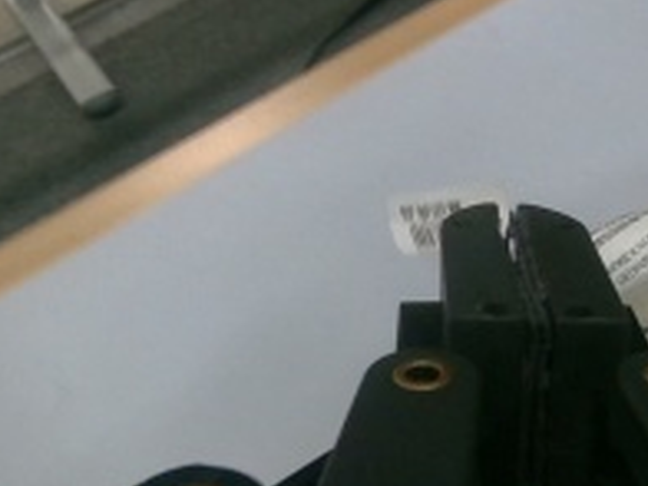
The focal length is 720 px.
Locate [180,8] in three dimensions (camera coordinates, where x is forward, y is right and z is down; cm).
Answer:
(152.7, -27.3, -46.3)

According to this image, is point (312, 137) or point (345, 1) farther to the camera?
point (345, 1)

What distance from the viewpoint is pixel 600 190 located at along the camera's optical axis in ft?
0.84

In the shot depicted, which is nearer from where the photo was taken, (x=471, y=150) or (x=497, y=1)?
(x=471, y=150)

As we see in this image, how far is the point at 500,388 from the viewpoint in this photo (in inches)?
3.28

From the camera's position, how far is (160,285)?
10.79 inches

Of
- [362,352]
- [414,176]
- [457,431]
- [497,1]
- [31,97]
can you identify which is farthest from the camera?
[31,97]

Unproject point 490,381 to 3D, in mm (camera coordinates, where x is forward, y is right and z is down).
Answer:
(84, 20, 17)

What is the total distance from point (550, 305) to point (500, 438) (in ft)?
0.06

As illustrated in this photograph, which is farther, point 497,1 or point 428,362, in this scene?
point 497,1

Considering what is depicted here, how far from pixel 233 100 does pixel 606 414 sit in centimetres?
129.6

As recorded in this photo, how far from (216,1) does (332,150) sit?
1321 millimetres

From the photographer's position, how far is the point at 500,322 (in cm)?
8.4

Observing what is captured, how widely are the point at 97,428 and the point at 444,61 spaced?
7.85 inches

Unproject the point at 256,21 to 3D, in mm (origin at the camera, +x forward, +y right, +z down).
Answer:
(1465, -122, -427)

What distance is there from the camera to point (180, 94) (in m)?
1.37

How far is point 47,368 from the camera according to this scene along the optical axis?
26.2 cm

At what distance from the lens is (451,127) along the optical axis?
0.29 m

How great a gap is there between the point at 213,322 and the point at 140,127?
3.697ft

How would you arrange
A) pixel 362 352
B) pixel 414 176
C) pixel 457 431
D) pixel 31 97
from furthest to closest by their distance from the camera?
1. pixel 31 97
2. pixel 414 176
3. pixel 362 352
4. pixel 457 431

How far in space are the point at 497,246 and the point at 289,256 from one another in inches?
6.43

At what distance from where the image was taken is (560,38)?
1.012 feet

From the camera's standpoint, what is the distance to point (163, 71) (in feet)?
4.64
